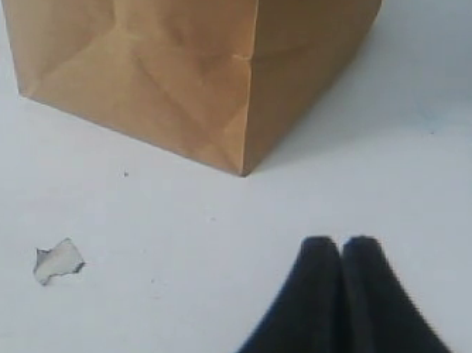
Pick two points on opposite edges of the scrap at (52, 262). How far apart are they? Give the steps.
True span ≈ 1.7 cm
Endpoints: (33, 270), (79, 253)
Span in pixels = √((79 − 33)² + (270 − 253)²) = 49 px
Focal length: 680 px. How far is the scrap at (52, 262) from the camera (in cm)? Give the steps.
Depth = focal length × true span / span in pixels = 680 × 1.7 / 49 = 23.6 cm
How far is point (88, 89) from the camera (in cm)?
29.5
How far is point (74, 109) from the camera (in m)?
0.303
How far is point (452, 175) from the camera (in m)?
0.302
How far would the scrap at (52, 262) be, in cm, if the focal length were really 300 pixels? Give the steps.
Depth = focal length × true span / span in pixels = 300 × 1.7 / 49 = 10.4 cm
